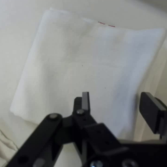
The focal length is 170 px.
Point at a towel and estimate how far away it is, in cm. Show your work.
Location: (83, 67)
Edges: (25, 62), (140, 84)
Span in the image = √((140 - 25)² + (84 - 62)²) = 117 px
Actual span ≈ 14.7 cm
Depth = focal length × actual span / span in the image = 170 × 14.7 / 117 = 21.4 cm
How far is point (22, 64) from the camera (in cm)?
24.6
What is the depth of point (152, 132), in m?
0.212
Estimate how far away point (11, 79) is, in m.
0.247
